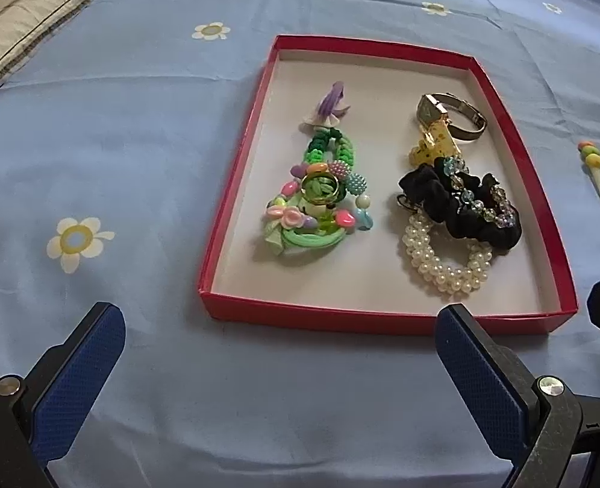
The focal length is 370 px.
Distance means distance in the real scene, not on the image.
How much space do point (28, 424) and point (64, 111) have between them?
35.0 centimetres

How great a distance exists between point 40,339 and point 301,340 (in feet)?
0.510

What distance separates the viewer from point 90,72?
0.340 metres

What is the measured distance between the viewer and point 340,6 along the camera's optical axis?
42.3 cm

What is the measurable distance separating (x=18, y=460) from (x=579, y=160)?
1.380ft

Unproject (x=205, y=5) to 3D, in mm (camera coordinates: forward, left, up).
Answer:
(426, 130, 327)

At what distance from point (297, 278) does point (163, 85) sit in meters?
0.241

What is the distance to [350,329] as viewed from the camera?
18.8 cm

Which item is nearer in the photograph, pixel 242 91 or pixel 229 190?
pixel 229 190

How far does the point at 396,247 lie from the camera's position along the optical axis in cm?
22.8

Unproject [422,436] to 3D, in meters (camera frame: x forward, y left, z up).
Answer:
(0.163, -0.062, -0.098)

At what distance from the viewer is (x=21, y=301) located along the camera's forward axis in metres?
0.190

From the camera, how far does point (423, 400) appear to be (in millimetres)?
174

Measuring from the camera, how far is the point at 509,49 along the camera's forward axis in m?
0.384

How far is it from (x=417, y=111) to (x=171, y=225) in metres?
0.226

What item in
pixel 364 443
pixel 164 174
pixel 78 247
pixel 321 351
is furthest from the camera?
pixel 164 174

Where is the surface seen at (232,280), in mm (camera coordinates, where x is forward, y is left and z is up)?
(211, 38, -21)

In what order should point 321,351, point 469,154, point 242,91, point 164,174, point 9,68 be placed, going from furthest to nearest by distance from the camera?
point 9,68
point 242,91
point 469,154
point 164,174
point 321,351

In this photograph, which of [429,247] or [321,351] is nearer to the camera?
[321,351]

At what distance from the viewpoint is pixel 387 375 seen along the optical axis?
181 mm

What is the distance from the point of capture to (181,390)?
0.568 ft

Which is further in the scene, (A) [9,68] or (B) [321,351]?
(A) [9,68]

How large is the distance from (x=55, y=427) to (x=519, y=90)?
1.509 ft
